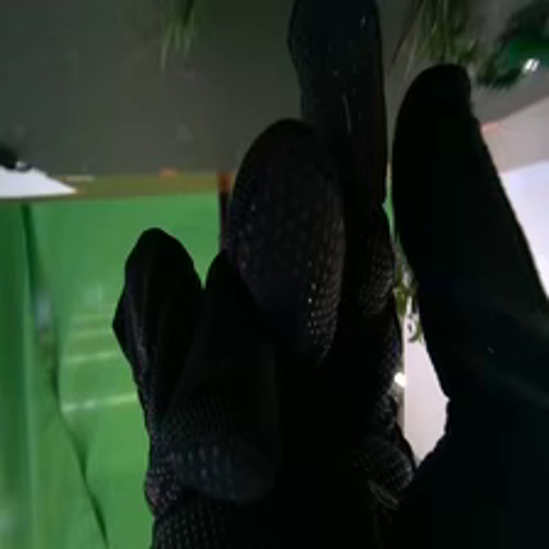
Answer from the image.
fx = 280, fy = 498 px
**Question:** Can you measure point (1,373) to point (25,486), in cm? Number only.
**Answer:** 29.4

**Question:** What distance is there between point (94,241) and point (79,496), in cm? Number only.
**Answer:** 66.0

**Question:** Would you say point (94,241) sits under 88 cm away from the camera?
**Answer:** no

**Question:** What is the depth value of point (25,486), in cm? Number only.
**Answer:** 118.9

**Question:** How far is point (1,319) from where the picture was taken, in cm? Number only.
**Answer:** 113.0

**Question:** From the camera, how far is point (79,496), in cm? Number only.
**Answer:** 124.9

**Question:** Can you estimate how far point (57,466) is from point (1,319), in cm? Number only.
**Answer:** 41.8

**Question:** Find out if point (57,466) is farther than 80 cm from the camera
**Answer:** yes

